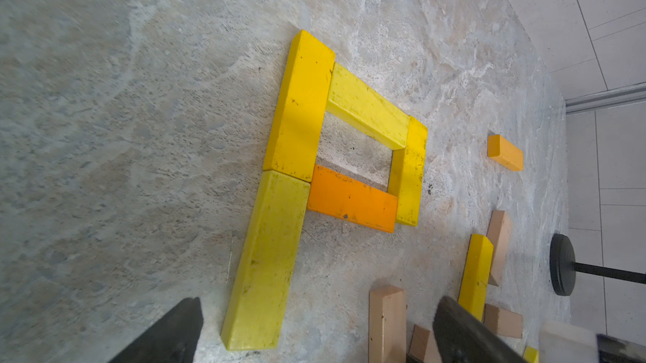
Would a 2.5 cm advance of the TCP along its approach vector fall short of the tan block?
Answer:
yep
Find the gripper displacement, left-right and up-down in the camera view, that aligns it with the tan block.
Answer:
5.2 cm to the right, then 9.4 cm down
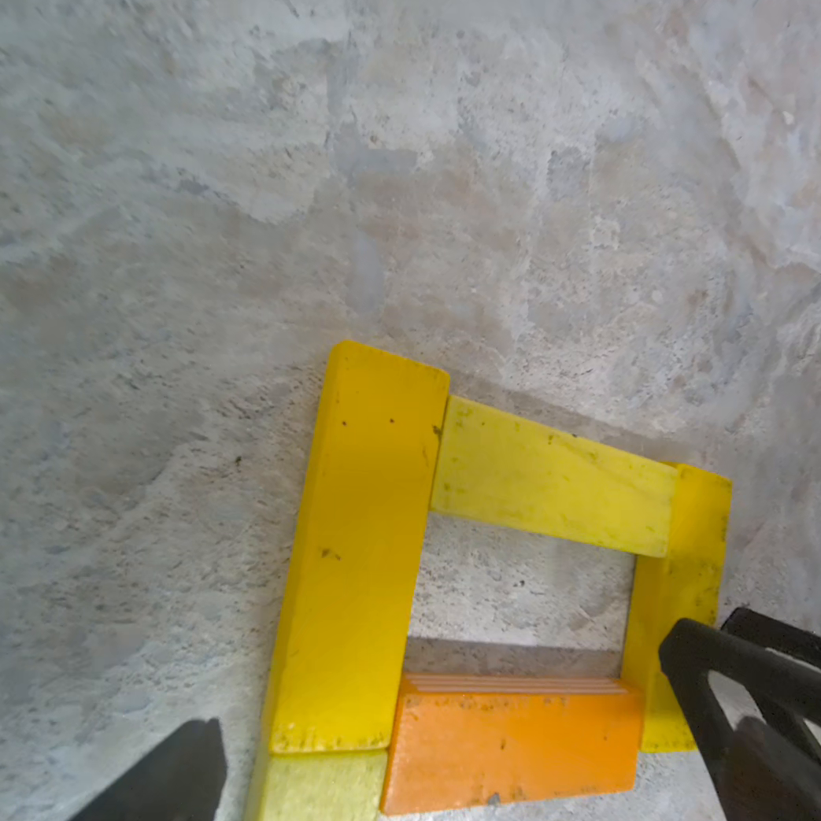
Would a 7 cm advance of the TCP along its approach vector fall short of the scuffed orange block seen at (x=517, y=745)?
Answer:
nope
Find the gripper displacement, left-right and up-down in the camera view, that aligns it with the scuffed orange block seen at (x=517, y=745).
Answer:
1.2 cm to the right, then 4.8 cm down
